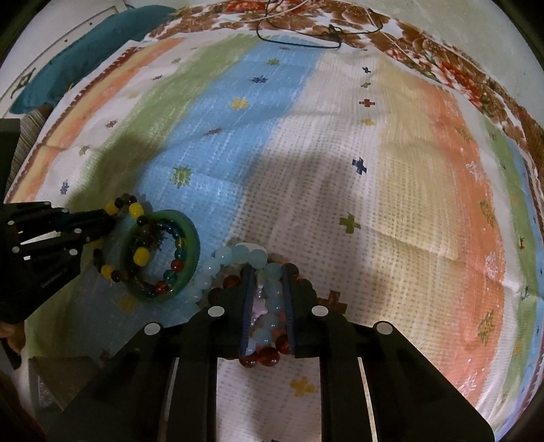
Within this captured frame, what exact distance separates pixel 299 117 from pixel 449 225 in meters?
0.179

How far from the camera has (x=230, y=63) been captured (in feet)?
0.825

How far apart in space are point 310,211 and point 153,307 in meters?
0.134

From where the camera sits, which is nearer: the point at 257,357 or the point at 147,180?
the point at 257,357

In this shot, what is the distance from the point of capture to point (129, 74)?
27.8 centimetres

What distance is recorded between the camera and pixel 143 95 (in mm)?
230

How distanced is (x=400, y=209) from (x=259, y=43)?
0.380 m

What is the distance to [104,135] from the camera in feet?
0.653

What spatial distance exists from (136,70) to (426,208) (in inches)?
21.28

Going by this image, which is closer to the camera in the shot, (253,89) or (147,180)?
(147,180)

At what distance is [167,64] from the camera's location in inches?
10.61

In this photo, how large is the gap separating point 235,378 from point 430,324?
146 mm

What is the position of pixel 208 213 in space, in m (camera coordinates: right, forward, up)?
(-0.047, 0.152, 0.007)

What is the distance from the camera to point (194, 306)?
0.123m

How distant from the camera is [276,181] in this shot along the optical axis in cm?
15.9

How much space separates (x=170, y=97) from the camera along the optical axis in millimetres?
220

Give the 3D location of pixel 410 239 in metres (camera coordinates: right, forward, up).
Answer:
(0.109, 0.138, -0.014)

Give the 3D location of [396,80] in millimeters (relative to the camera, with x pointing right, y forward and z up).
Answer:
(208, 242, 236)

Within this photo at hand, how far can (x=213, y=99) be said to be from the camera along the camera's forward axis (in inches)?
8.33

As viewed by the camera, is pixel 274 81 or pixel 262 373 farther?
pixel 274 81

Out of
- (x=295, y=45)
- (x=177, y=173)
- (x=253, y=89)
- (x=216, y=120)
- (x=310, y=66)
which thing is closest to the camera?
(x=177, y=173)

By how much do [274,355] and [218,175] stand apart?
13.7 centimetres

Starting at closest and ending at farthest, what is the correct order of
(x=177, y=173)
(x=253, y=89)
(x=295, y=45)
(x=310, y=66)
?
(x=177, y=173) < (x=253, y=89) < (x=310, y=66) < (x=295, y=45)
